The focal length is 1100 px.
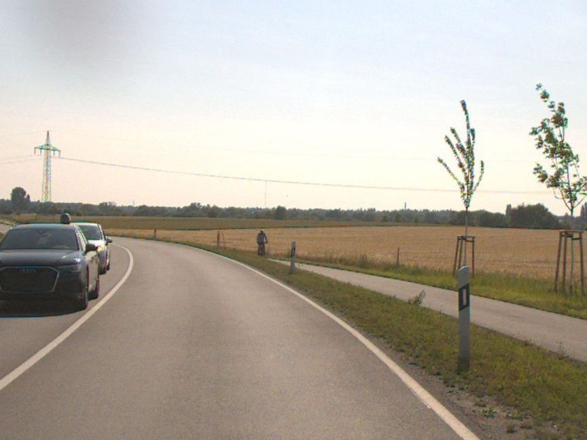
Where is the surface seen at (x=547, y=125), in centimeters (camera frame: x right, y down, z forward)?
(728, -259, 3164)

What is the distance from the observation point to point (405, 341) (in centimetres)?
1420

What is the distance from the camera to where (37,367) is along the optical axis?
11370 millimetres

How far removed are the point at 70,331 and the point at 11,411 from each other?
644 centimetres

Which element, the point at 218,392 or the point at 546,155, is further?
the point at 546,155

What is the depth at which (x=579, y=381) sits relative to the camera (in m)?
10.8

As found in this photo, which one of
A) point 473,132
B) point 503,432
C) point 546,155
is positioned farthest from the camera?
point 473,132

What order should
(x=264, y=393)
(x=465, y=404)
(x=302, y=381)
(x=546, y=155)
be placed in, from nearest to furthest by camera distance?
(x=465, y=404), (x=264, y=393), (x=302, y=381), (x=546, y=155)

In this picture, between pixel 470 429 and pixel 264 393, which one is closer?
pixel 470 429

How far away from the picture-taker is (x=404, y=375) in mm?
11073

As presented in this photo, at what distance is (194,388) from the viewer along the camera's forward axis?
396 inches

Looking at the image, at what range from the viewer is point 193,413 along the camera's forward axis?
28.6 feet

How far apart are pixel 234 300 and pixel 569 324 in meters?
6.37

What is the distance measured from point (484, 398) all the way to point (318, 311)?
920 centimetres

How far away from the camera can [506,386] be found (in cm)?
1044

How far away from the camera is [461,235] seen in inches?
1614

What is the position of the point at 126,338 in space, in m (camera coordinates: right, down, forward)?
(-2.19, 1.48, 14.36)

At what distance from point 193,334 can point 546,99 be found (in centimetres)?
2030

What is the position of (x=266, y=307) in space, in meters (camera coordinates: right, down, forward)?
(-0.48, 1.50, 19.61)

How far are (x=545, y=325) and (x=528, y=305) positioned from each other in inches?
264

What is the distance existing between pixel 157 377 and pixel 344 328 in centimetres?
552

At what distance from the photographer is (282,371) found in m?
11.4

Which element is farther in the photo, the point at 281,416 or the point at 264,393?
the point at 264,393
